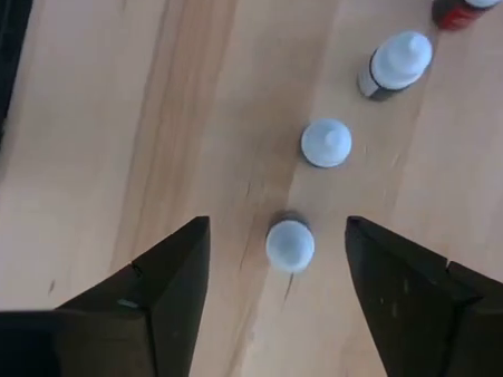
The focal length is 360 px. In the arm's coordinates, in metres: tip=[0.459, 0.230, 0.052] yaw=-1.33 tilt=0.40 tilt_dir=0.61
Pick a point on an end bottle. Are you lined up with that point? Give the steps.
End bottle: pixel (289, 243)
Where the gripper would land: (291, 229)
Error right in the image ≈ 0.000 m
Error up in the image ≈ -0.004 m
Image right, in the arm's axes = (cos(yaw), sin(yaw)) = (cos(-1.33), sin(-1.33)) = (0.238, -0.971)
Image up, in the arm's axes = (-sin(yaw), cos(yaw)) = (0.971, 0.238)
Move = error right × image right + error up × image up = 0.000 × (0.238, -0.971) + (-0.004) × (0.971, 0.238) = (-0.004, -0.001) m
Target = tip + move = (0.459, 0.230) + (-0.004, -0.001) = (0.455, 0.229) m
Length of the move = √((-0.004)² + (-0.001)²) = 0.004 m
Lined up (within 0.02 m)? 0.004 < 0.02, so yes
